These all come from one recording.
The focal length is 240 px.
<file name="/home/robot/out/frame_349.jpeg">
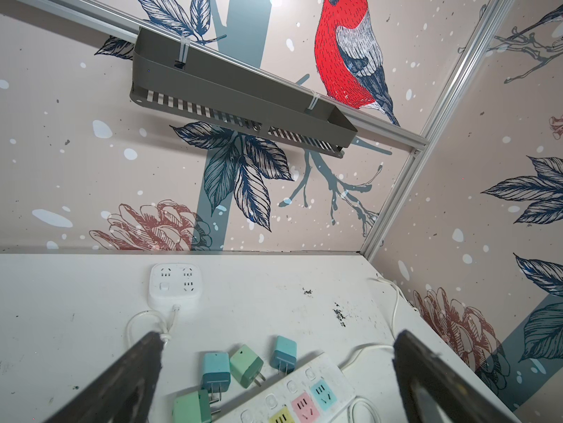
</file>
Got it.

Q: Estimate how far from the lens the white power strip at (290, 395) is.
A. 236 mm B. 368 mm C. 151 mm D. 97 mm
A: B. 368 mm
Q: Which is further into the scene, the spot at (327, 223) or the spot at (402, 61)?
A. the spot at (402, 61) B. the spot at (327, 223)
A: B. the spot at (327, 223)
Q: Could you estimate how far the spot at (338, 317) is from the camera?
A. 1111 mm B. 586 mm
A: B. 586 mm
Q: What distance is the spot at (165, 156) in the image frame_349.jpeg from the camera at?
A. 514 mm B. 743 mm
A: A. 514 mm
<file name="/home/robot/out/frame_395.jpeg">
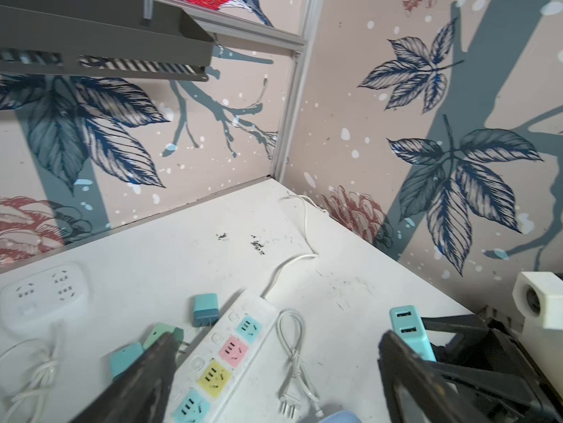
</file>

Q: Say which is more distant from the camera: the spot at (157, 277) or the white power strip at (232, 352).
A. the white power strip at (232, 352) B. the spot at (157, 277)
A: B. the spot at (157, 277)
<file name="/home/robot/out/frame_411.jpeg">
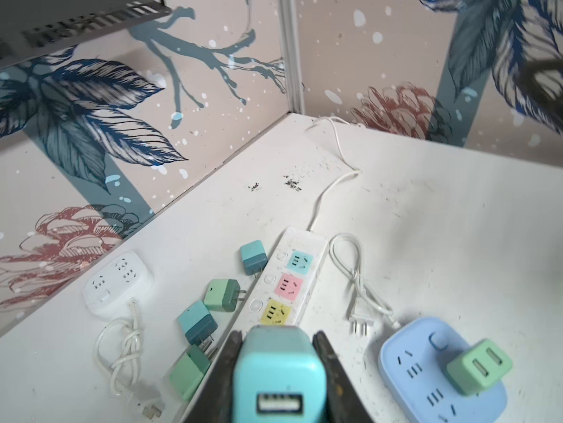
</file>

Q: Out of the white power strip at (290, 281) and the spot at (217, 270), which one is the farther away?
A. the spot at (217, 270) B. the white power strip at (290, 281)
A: A. the spot at (217, 270)
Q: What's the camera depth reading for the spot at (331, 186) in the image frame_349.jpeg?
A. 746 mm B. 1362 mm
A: A. 746 mm
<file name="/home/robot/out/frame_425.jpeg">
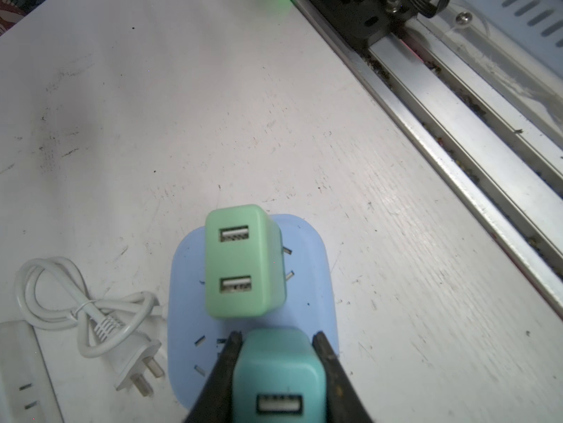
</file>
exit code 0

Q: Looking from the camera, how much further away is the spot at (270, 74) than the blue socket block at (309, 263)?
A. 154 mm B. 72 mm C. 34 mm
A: B. 72 mm
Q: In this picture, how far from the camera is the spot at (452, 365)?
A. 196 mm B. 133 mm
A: B. 133 mm
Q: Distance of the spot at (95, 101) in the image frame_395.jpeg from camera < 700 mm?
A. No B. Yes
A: B. Yes
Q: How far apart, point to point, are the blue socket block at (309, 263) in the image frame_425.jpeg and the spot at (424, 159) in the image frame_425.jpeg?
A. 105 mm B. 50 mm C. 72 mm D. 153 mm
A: A. 105 mm
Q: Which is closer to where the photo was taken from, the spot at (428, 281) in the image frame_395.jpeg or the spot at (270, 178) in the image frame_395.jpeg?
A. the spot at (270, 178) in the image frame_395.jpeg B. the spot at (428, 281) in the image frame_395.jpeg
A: B. the spot at (428, 281) in the image frame_395.jpeg
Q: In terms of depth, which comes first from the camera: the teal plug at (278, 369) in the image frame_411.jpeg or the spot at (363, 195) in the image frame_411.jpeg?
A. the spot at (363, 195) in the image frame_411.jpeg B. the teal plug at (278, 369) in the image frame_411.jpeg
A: B. the teal plug at (278, 369) in the image frame_411.jpeg
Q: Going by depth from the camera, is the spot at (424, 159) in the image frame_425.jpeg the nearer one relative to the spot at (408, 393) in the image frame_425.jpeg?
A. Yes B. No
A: B. No
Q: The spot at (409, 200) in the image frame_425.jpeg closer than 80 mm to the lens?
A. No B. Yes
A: A. No
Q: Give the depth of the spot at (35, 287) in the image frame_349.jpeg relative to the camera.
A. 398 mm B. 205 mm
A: A. 398 mm
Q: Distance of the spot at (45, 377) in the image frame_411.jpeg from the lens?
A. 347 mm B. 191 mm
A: A. 347 mm
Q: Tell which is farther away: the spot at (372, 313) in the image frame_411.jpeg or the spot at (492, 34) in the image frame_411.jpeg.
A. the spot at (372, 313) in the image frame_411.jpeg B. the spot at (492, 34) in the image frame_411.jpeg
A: B. the spot at (492, 34) in the image frame_411.jpeg
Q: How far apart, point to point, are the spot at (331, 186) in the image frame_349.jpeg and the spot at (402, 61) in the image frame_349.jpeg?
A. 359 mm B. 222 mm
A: A. 359 mm
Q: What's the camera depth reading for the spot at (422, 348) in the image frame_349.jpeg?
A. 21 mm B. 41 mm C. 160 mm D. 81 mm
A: D. 81 mm
